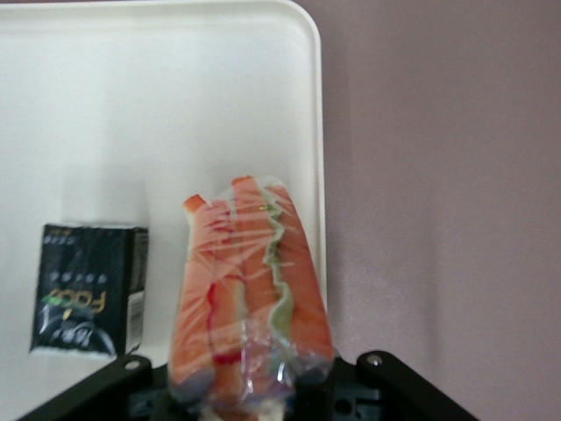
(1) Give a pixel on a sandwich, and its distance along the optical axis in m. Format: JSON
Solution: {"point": [250, 290], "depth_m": 0.096}
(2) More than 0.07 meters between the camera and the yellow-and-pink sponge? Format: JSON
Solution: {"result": null}
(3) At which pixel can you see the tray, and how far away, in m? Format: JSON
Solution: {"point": [131, 104], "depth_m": 0.224}
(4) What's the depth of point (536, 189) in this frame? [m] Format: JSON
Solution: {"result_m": 0.214}
